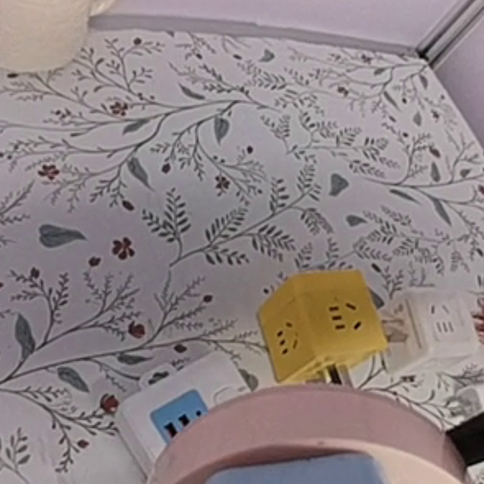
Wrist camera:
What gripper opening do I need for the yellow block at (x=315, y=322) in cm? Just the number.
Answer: 7.9
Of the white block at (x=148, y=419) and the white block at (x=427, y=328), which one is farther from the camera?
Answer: white block at (x=427, y=328)
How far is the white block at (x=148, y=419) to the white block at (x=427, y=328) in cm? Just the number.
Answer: 20.8
